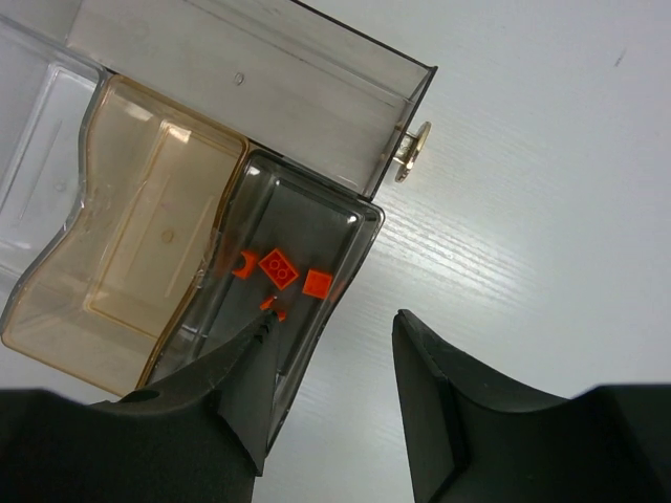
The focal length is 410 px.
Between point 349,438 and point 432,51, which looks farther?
point 349,438

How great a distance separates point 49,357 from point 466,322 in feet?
0.852

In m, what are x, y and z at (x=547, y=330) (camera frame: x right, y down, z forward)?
(0.150, 0.055, 0.296)

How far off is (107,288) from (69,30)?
172mm

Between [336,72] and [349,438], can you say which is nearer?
[336,72]

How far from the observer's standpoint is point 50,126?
27.3 cm

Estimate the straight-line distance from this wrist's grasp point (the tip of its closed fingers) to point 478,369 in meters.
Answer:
0.067

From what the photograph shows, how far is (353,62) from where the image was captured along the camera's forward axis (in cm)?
27.3

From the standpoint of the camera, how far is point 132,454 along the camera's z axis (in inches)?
1.89

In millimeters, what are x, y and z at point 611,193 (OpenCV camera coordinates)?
(191, -43, 287)

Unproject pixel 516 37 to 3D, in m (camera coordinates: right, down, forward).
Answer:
(0.118, -0.146, 0.274)

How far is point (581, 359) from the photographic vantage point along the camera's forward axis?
0.980ft

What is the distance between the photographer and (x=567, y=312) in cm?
29.5

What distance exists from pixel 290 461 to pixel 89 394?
153mm

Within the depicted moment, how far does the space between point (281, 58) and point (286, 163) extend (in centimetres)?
9.8

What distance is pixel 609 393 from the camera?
0.114 feet

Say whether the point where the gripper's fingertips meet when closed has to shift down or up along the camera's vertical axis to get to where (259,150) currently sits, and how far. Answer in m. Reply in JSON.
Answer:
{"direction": "up", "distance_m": 0.078}

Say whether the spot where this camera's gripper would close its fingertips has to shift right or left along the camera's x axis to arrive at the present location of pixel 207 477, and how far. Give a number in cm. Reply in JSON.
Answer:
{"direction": "left", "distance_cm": 2.0}

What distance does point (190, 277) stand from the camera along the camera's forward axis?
11.25 inches

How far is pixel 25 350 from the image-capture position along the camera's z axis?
0.223 metres

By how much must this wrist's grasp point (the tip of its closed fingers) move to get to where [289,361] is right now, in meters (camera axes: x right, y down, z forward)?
(-0.034, 0.052, 0.144)

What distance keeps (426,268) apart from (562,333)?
11.2 cm

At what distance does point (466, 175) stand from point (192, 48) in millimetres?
202

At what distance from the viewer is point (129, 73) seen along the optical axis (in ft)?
0.887
